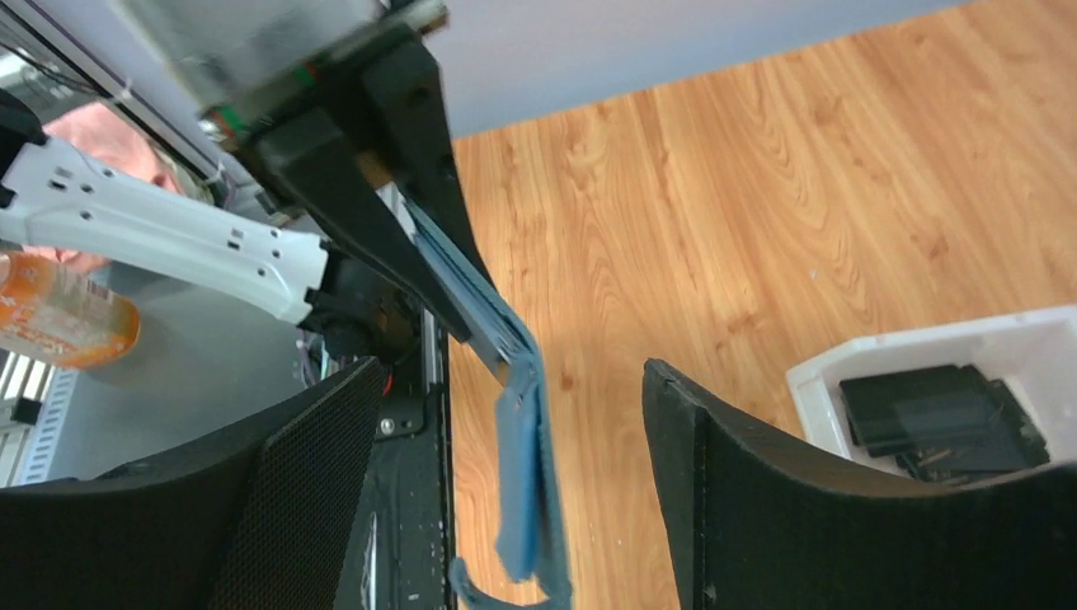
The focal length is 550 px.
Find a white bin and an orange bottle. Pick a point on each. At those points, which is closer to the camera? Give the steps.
White bin: pixel (1019, 346), depth ≈ 39.1 cm
Orange bottle: pixel (69, 323), depth ≈ 58.5 cm
Depths: 39.1 < 58.5
Answer: white bin
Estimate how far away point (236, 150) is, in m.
0.155
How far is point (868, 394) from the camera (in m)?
0.422
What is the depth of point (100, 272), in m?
0.736
